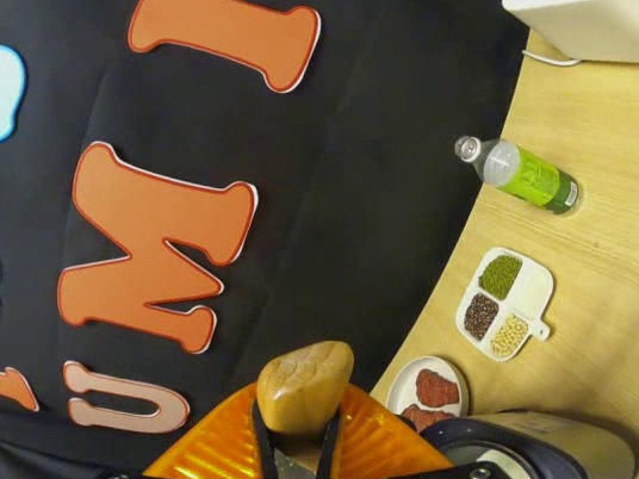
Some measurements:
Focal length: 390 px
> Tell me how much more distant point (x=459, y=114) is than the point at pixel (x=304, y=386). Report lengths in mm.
530
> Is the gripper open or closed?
It looks closed, apparently holding something wooden.
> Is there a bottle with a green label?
Yes, there is.
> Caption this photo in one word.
Tabletop
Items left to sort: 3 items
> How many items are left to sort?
There are 3 items left to sort.
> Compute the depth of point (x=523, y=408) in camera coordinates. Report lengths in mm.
439
